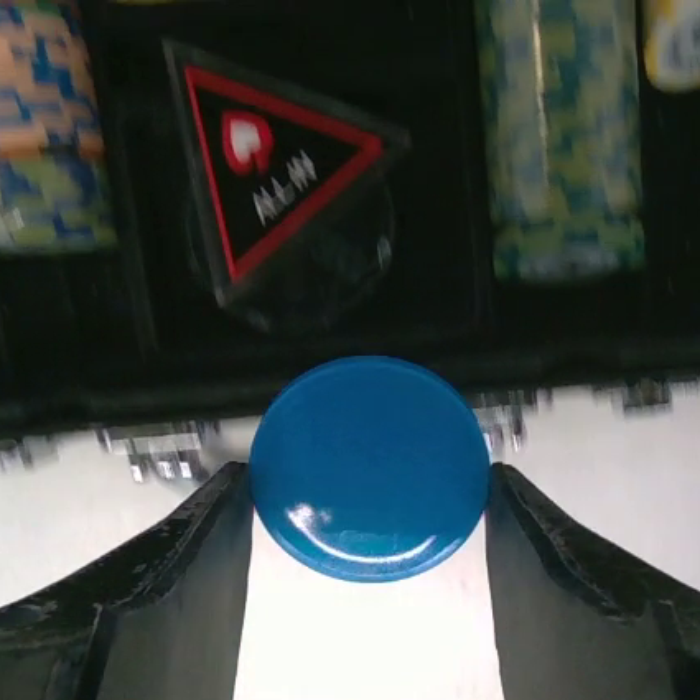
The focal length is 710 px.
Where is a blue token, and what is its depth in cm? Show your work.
Position in the image: (371, 460)
Edge pixels: (251, 469), (488, 469)
Span in the image = 488 - 251 = 237 px
Actual span ≈ 4.5 cm
Depth = focal length × actual span / span in the image = 710 × 4.5 / 237 = 13.5 cm
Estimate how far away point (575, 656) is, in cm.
8.1
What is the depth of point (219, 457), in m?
0.24
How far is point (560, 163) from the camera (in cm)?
17.3
